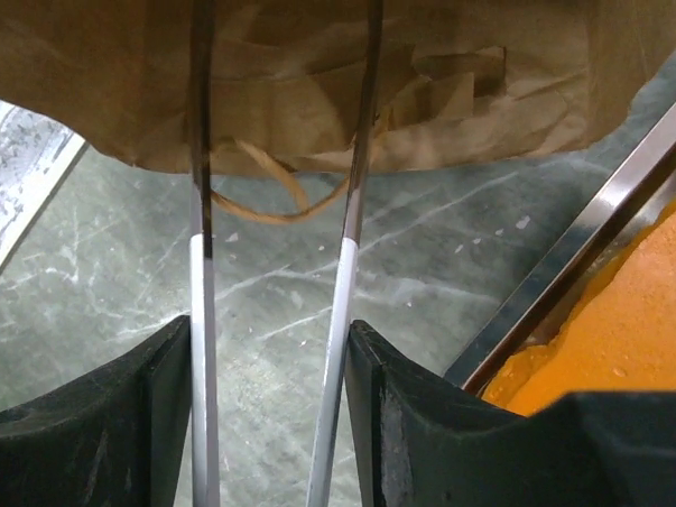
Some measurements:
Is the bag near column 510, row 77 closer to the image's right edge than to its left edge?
yes
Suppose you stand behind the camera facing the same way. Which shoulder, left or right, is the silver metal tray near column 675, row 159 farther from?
left
